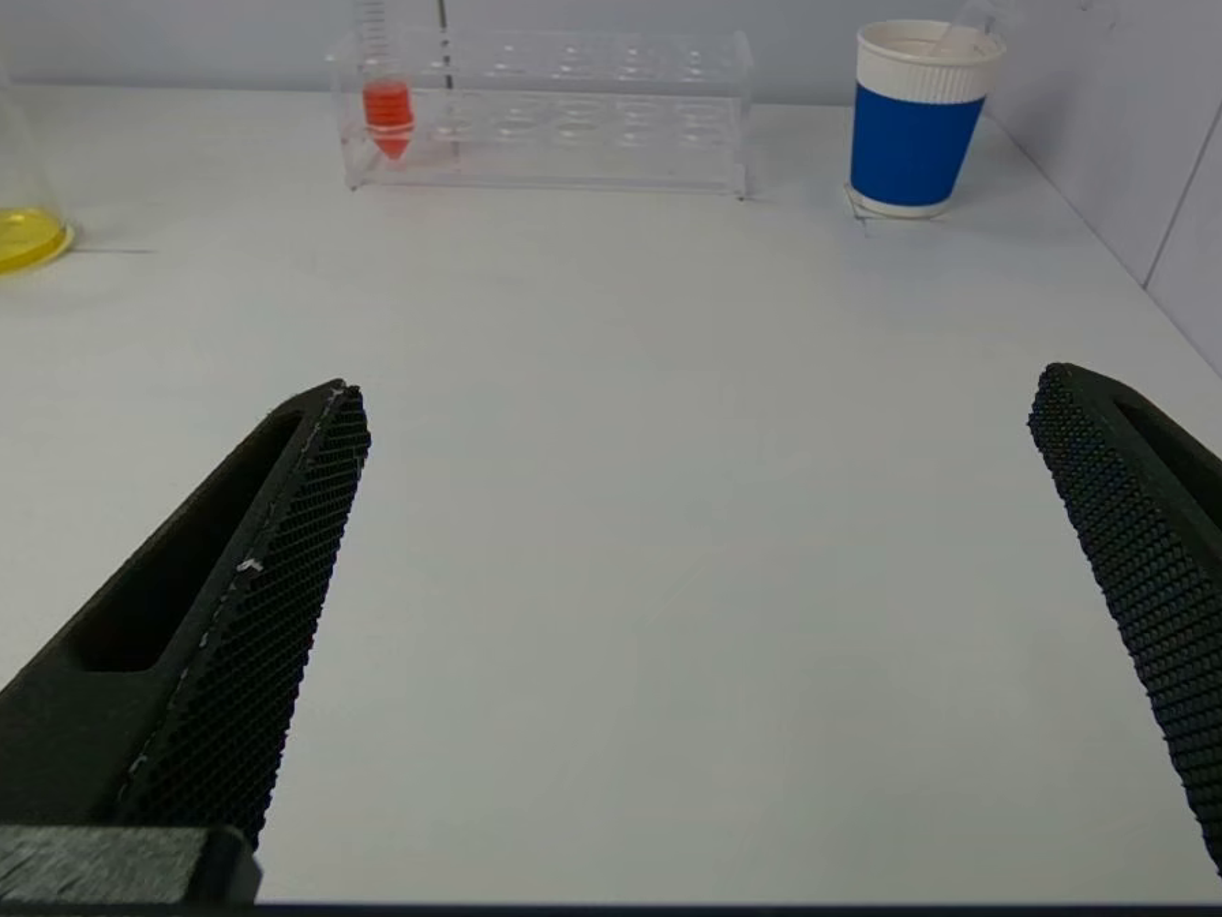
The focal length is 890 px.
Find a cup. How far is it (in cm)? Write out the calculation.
Pixel: (918, 86)
Opposite edges: (921, 217), (932, 21)
Size in pixels = √((932 − 921)² + (217 − 21)²) = 196 px
Physical size ≈ 10.9 cm
Depth = focal length × physical size / size in pixels = 890 × 10.9 / 196 = 49.5 cm
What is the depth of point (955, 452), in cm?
34.3
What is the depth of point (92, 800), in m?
0.065
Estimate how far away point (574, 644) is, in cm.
26.7
